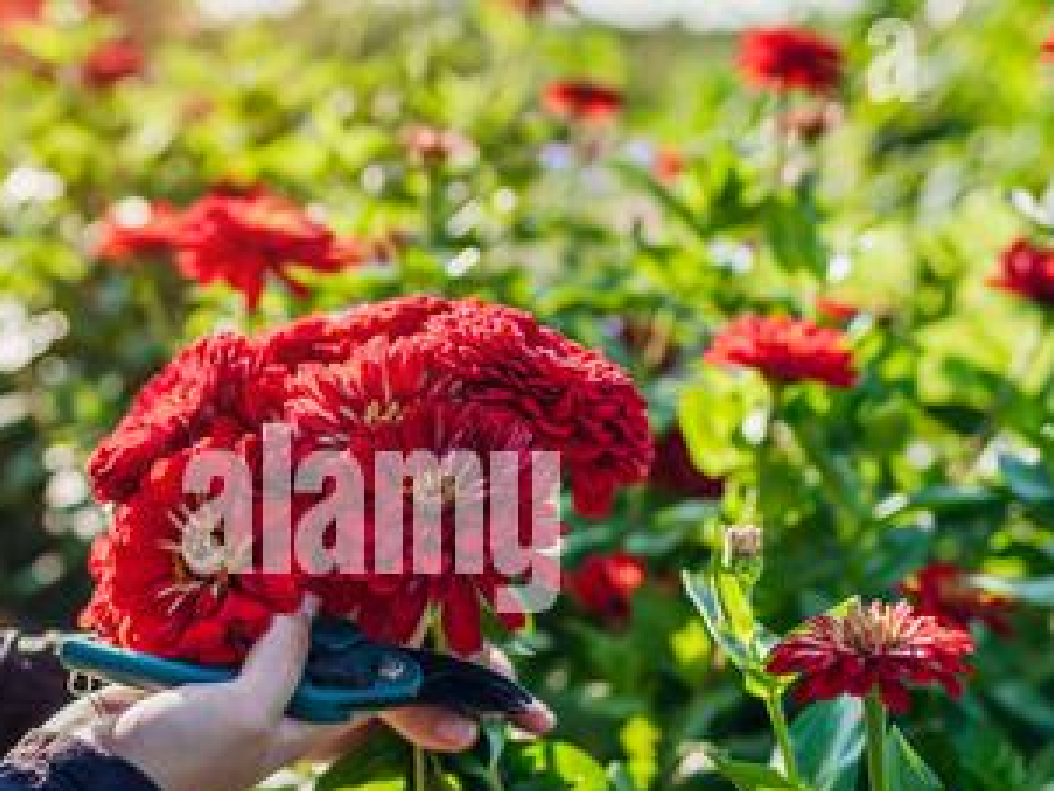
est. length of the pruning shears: 182 mm
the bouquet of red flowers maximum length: 214 mm
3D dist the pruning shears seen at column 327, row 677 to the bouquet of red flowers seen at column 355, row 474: 83 mm
